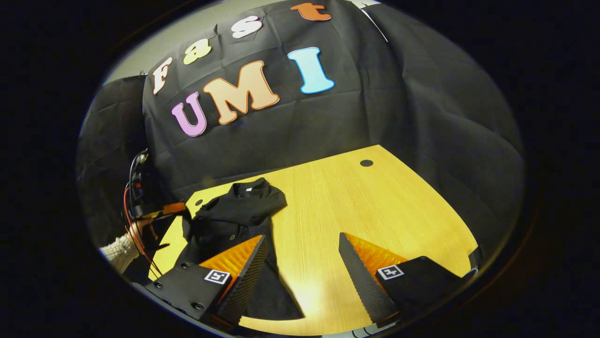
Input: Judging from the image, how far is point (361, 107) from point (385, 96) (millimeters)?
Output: Approx. 160 millimeters
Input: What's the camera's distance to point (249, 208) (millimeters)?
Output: Approx. 519 millimeters
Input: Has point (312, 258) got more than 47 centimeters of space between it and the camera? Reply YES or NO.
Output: NO
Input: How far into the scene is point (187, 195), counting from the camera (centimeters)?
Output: Approx. 108.1 centimeters
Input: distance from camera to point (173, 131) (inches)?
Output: Approx. 30.1 inches
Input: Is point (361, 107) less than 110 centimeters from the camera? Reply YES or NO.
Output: YES
